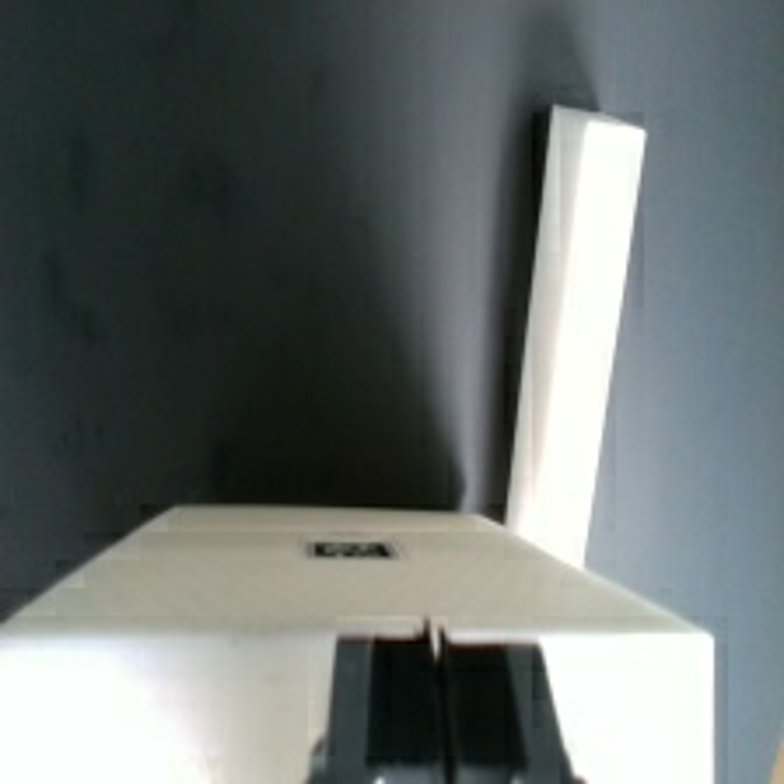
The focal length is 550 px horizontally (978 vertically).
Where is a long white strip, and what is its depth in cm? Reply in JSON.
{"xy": [593, 162], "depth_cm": 18.5}
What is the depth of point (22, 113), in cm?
18.5
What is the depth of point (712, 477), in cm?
25.4
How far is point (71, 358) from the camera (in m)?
0.204
